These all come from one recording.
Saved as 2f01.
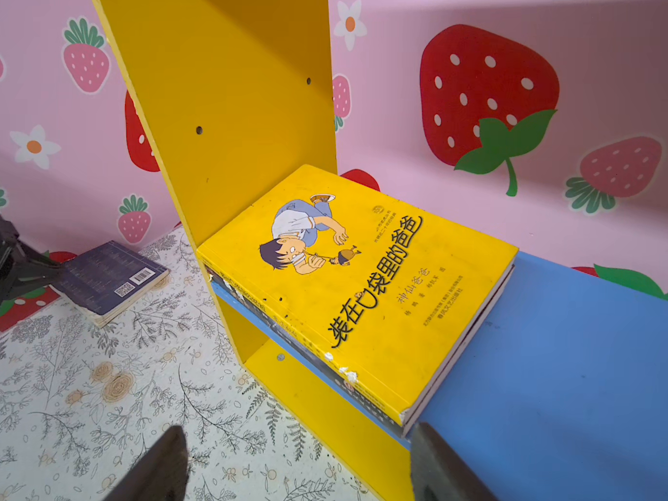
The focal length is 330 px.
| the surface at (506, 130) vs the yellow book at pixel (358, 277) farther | The surface at (506, 130) |
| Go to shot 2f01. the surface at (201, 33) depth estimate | 225 mm |
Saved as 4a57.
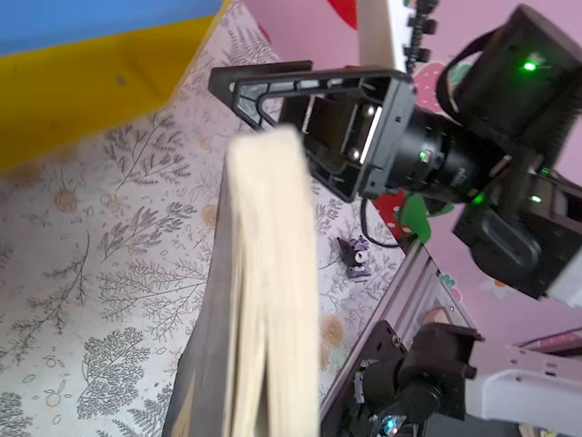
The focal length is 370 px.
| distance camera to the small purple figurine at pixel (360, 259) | 512 mm |
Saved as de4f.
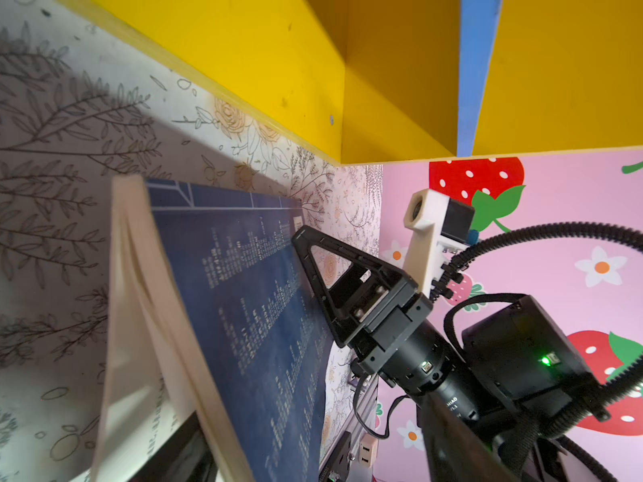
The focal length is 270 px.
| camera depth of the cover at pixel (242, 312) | 108 mm |
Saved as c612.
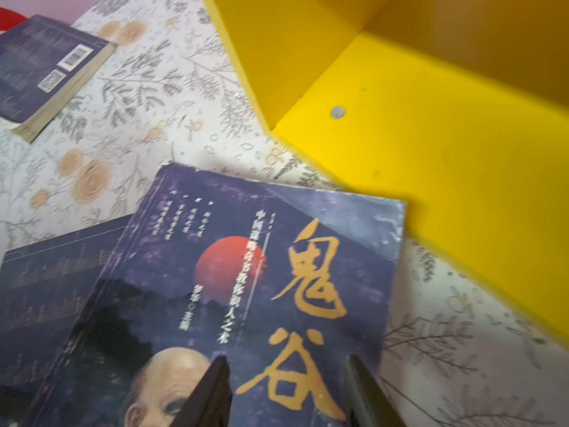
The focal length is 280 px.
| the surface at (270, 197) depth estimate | 163 mm |
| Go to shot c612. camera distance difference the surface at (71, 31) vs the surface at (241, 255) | 184 mm |
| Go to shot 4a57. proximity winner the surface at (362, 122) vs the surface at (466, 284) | The surface at (362, 122) |
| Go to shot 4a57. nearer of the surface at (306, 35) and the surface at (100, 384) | The surface at (100, 384) |
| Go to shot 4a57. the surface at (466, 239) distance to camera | 271 mm |
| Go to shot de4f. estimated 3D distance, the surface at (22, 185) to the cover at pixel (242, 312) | 85 mm |
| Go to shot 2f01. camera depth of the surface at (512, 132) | 457 mm |
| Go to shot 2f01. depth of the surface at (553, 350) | 238 mm |
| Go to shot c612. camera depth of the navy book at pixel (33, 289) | 206 mm |
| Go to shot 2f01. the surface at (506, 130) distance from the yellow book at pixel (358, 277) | 345 mm |
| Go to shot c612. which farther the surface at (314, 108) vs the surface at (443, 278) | The surface at (314, 108) |
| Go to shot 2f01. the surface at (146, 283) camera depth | 512 mm |
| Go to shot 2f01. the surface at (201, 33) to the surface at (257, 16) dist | 53 mm |
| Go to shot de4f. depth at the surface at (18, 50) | 94 mm |
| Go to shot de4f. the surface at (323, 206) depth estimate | 309 mm |
